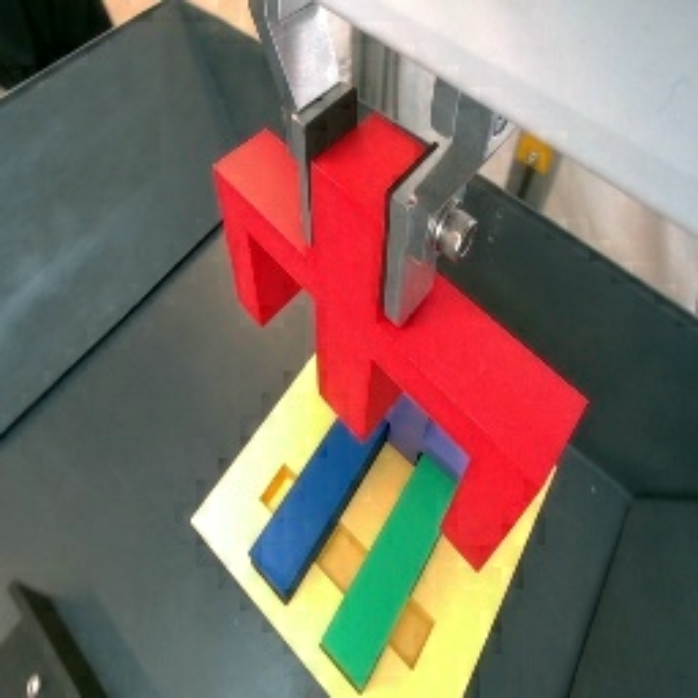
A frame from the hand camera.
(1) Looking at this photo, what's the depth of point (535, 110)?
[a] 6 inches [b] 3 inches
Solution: b
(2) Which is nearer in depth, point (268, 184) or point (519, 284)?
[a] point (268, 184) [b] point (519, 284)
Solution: a
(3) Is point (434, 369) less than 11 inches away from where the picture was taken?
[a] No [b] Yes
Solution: b
